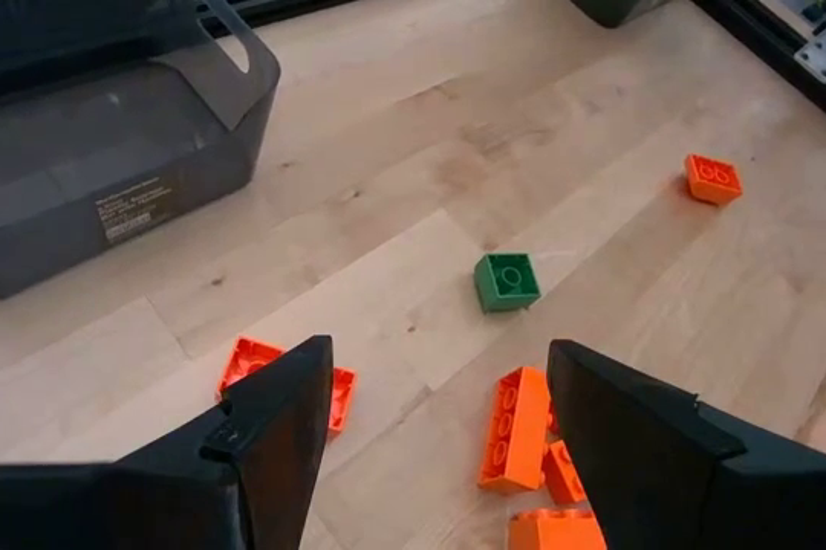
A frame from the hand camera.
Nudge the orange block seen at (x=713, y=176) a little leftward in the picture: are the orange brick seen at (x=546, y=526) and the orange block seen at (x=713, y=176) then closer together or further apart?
Closer together

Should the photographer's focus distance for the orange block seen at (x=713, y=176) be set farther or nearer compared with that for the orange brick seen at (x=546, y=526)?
Farther

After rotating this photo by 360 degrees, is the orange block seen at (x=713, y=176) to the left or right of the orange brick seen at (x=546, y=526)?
Right

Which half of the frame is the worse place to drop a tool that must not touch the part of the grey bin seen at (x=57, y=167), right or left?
Left

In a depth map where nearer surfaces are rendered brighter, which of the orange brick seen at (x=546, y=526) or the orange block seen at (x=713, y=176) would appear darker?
The orange block

